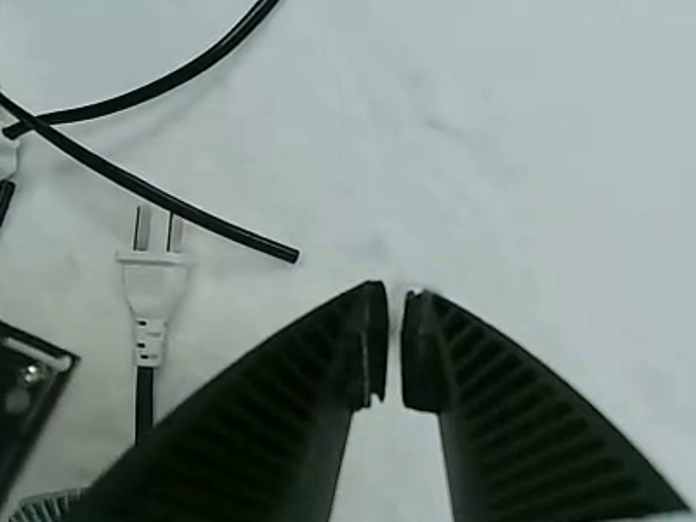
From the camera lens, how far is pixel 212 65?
0.276 meters

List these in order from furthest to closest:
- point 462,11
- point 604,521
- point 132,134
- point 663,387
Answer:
point 132,134
point 462,11
point 663,387
point 604,521

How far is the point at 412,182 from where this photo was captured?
0.247 metres

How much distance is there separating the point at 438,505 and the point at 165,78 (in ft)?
0.544

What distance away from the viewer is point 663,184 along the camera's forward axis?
222 millimetres

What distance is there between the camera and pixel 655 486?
0.088m

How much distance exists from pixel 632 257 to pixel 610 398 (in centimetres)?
4.0

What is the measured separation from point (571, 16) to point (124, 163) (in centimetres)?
16.0

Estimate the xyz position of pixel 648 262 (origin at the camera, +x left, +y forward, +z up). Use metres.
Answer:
(-0.086, 0.221, -0.001)

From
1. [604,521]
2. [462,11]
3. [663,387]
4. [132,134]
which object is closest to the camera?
[604,521]

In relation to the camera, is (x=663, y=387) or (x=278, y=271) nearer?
(x=663, y=387)

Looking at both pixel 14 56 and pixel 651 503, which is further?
pixel 14 56

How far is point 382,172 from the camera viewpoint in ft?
0.823

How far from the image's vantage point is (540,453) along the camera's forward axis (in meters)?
0.096

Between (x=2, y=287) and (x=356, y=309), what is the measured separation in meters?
0.204

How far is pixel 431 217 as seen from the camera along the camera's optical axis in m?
0.244

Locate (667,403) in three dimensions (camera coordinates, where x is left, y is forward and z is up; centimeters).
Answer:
(-8.8, 21.5, -3.9)

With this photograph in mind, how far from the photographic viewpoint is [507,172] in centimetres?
23.8

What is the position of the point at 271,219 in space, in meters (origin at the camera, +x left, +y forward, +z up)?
(0.025, 0.261, 0.014)

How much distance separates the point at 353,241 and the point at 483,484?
0.161 meters

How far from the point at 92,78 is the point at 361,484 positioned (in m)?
0.172

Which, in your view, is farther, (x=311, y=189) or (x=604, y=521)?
(x=311, y=189)

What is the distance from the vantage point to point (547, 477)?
0.092m
